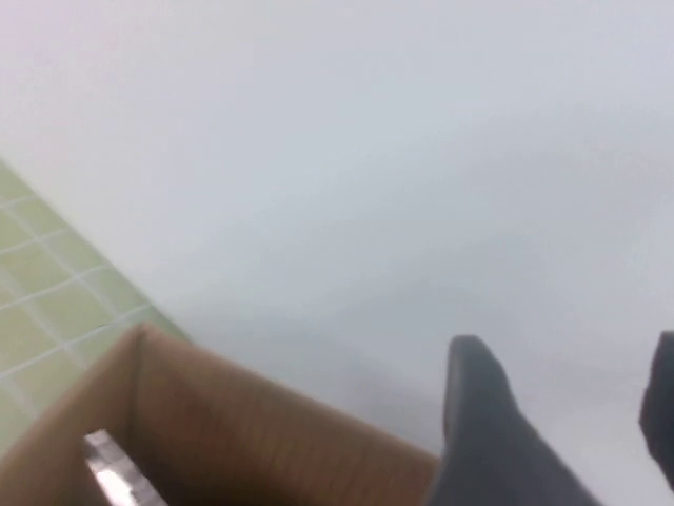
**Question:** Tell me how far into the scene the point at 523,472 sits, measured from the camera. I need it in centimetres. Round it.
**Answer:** It's 7 centimetres away.

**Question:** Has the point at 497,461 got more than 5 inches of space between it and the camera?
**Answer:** No

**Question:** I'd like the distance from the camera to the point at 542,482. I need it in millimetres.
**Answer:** Its depth is about 69 millimetres.

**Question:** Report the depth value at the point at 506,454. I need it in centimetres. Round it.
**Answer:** 8 centimetres from the camera.

